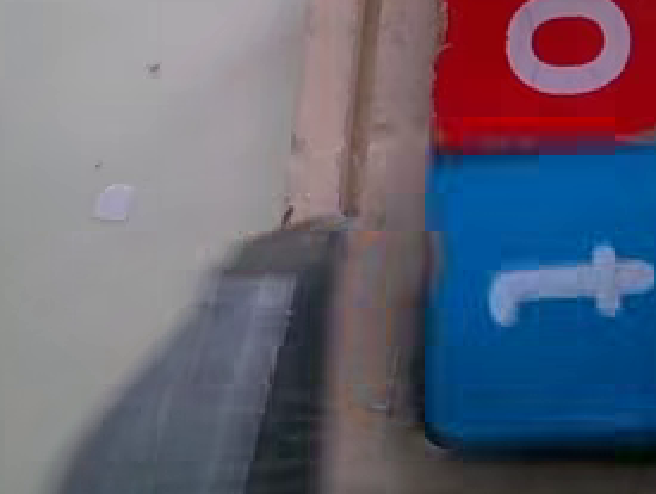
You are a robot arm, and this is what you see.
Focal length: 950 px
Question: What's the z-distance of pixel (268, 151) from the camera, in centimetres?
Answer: 12.0

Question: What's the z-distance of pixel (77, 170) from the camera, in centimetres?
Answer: 13.0

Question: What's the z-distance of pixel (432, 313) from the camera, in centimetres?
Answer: 9.3

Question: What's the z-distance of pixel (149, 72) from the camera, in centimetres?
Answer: 13.0

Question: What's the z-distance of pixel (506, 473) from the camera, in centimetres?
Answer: 10.0

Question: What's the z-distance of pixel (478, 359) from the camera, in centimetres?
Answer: 9.0

